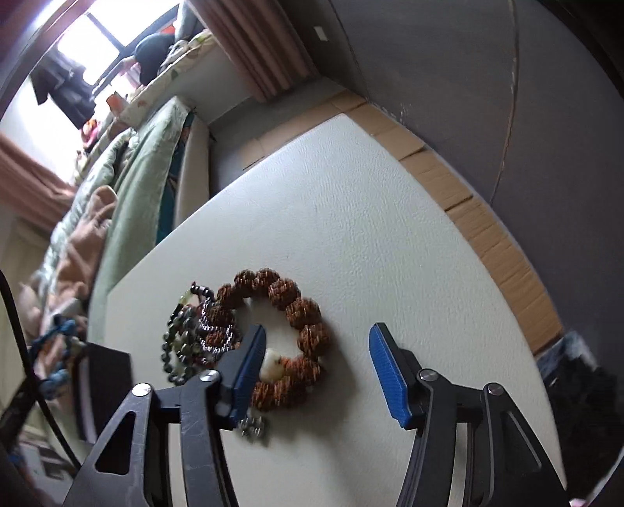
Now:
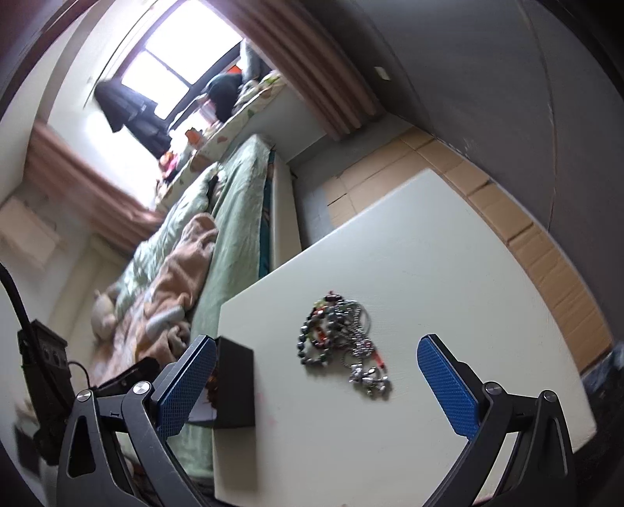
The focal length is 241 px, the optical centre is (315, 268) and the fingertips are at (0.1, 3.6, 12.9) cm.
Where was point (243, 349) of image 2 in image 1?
[118, 355]
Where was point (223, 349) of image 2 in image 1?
[92, 359]
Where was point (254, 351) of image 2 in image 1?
[131, 356]
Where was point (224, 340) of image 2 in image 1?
[96, 347]
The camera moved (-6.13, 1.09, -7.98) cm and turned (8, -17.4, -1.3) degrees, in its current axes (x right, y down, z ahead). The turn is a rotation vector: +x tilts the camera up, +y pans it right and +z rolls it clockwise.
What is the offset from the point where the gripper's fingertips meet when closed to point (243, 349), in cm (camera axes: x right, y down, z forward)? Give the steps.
Same point in image 1: (118, 355)
Lens distortion: too large to triangulate
Depth: about 31.4 cm
Right of the camera: about -10.1 cm
Down from the camera: about 11.3 cm
Offset = (right, down, depth) - fingertips = (-10.1, 11.3, 31.4) - (0.1, 3.6, 12.9) = (-10.2, 7.7, 18.5) cm
Between the fingers? no
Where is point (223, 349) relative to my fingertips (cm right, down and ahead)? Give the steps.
Same point in image 1: (92, 359)
Lens distortion: too large to triangulate
Depth: about 28.2 cm
Right of the camera: about -11.9 cm
Down from the camera: about 10.4 cm
Offset = (right, down, depth) - fingertips = (-11.9, 10.4, 28.2) - (0.1, 3.6, 12.9) = (-12.0, 6.8, 15.3) cm
Between the fingers? no
